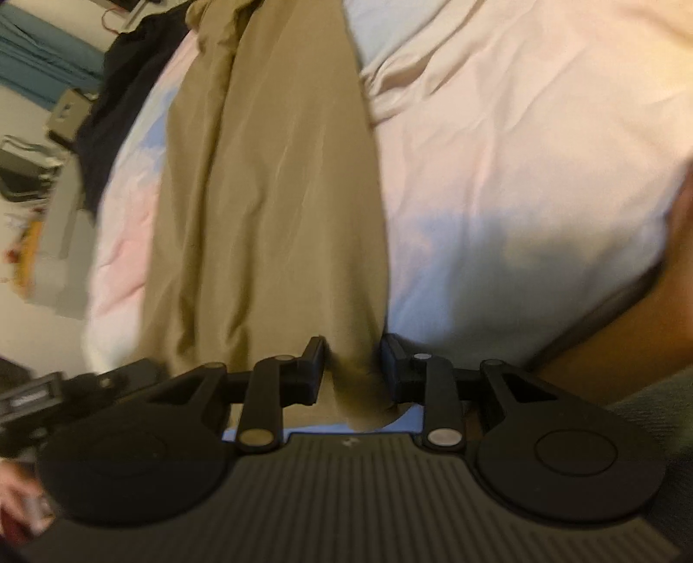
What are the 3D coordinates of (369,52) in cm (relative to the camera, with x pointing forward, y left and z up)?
(19.5, -1.2, 15.9)

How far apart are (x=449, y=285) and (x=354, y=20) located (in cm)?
23.8

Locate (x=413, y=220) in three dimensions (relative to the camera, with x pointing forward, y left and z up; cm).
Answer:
(15.2, -2.9, 2.5)

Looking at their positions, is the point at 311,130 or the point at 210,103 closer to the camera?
the point at 311,130

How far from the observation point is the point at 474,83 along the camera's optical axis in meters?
0.151

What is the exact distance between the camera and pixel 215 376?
0.083m

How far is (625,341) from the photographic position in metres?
0.087

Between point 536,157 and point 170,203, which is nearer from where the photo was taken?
point 536,157

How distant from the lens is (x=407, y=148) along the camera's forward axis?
16.4 cm

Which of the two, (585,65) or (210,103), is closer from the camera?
(585,65)

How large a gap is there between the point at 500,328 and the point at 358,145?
0.379 ft

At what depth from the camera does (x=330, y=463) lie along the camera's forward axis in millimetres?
51

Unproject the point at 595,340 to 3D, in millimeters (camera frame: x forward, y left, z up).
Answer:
(97, -94, -26)

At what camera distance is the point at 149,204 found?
333 mm

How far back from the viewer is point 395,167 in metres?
0.162

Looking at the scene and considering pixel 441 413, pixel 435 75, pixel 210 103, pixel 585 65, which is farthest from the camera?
pixel 210 103

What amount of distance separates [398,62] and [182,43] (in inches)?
23.65

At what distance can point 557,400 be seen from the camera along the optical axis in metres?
0.063

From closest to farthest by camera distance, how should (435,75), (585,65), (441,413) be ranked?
(441,413) → (585,65) → (435,75)

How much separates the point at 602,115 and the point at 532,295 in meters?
0.093

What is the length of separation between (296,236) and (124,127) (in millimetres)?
607

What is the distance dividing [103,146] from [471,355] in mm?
741

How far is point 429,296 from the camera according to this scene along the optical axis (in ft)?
0.462
